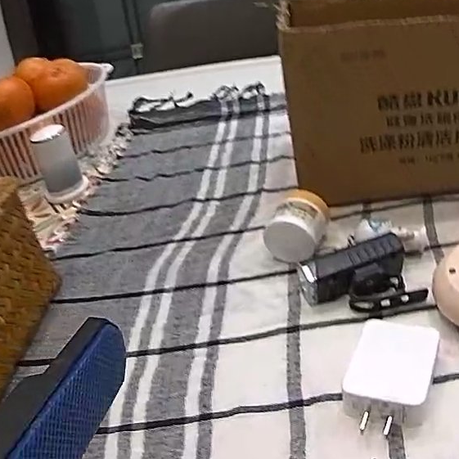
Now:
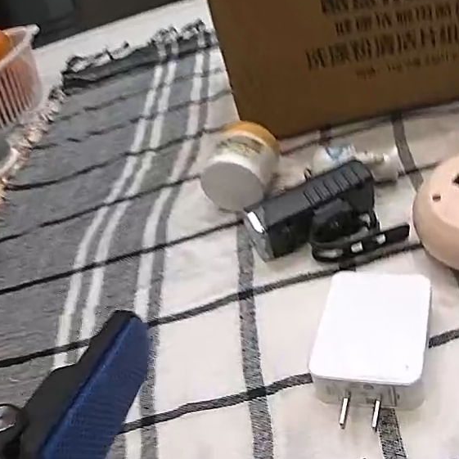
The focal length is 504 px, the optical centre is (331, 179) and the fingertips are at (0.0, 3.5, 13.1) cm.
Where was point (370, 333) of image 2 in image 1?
[391, 366]
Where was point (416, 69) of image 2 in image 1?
[448, 162]
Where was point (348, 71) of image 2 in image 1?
[392, 157]
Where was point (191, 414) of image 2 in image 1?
[241, 414]
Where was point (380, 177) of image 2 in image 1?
[409, 249]
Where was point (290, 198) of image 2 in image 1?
[337, 258]
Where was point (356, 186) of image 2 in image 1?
[390, 255]
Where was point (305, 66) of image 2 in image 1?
[358, 150]
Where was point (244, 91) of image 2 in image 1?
[305, 164]
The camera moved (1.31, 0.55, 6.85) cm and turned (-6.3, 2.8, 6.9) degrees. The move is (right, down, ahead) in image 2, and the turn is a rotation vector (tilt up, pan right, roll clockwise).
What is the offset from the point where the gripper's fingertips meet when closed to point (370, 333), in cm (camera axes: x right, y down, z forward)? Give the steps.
In image 1: (391, 366)
Lens distortion: too large to triangulate
Depth by eye ≈ 19.0 cm
Right of the camera ≈ 1.5 cm
Down from the camera ≈ 6.0 cm
From the fingertips = (right, down, depth) - fingertips = (1.5, 6.0, 19.0) - (0.0, 3.5, 13.1) = (1.5, 2.5, 5.9) cm
Would the fingertips close on that exact spot? no
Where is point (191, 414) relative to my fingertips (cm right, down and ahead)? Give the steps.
In image 1: (241, 414)
Lens distortion: too large to triangulate
Depth by eye ≈ 19.4 cm
Right of the camera ≈ -6.1 cm
Down from the camera ≈ 10.1 cm
From the fingertips = (right, down, depth) - fingertips = (-6.1, 10.1, 19.4) - (0.0, 3.5, 13.1) = (-6.1, 6.6, 6.3) cm
Would the fingertips close on that exact spot? no
